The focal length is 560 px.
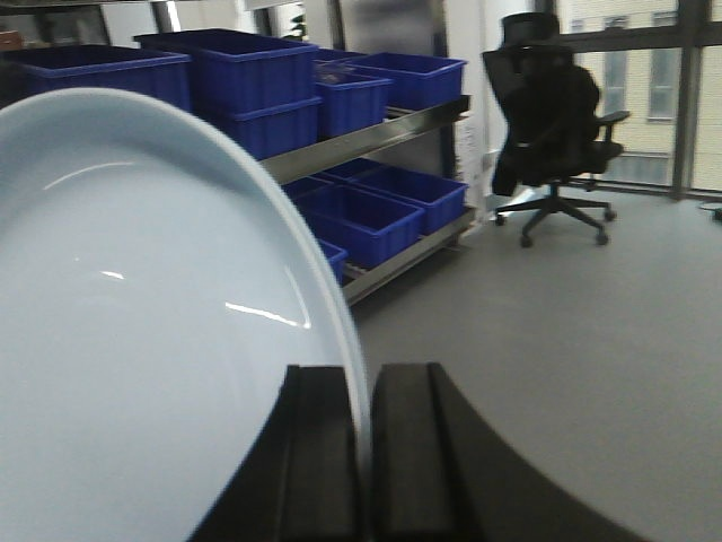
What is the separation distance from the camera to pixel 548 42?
9.170ft

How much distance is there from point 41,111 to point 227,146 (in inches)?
2.38

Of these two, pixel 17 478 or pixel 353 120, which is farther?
pixel 353 120

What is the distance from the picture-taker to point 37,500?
156 millimetres

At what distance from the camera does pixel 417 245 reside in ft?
8.436

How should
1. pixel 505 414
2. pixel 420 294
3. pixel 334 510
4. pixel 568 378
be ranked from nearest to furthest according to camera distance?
pixel 334 510 → pixel 505 414 → pixel 568 378 → pixel 420 294

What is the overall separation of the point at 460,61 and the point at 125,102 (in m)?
2.697

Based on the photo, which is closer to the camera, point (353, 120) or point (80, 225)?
point (80, 225)

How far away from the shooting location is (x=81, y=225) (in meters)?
0.170

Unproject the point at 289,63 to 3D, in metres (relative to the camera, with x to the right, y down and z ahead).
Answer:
(-0.240, -0.600, 1.792)

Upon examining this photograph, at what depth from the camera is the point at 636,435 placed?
60.57 inches

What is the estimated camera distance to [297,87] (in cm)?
186.3

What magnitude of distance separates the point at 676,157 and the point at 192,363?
374.1 centimetres

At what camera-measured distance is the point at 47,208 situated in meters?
0.171

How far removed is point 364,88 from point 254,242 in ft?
6.856

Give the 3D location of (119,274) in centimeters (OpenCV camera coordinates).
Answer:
(-7.2, 0.7, 16.5)

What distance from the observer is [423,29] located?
9.337 ft

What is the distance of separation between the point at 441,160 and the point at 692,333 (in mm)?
1501

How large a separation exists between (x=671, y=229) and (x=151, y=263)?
321.3cm

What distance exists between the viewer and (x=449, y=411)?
93 millimetres

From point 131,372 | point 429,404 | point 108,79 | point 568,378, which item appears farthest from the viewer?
point 568,378

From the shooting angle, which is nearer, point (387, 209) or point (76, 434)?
point (76, 434)

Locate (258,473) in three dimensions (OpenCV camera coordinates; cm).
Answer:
(-1.5, 3.2, 8.0)
